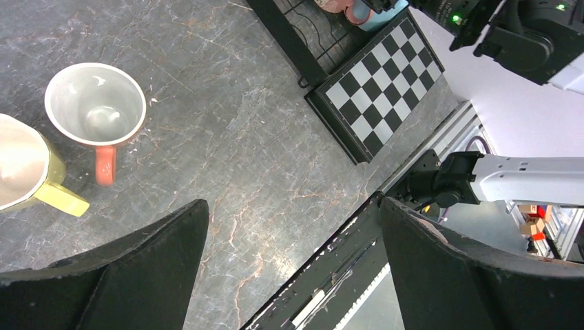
If the goal is to get the yellow cup at <21, 168> farther from the photo's vertical midline, should I tap its right or left side? Answer: right
Which way, left or right, should you tell someone standing behind the camera and facing the same way to turn so the salmon cup at <96, 103> is straight ahead? Answer: left
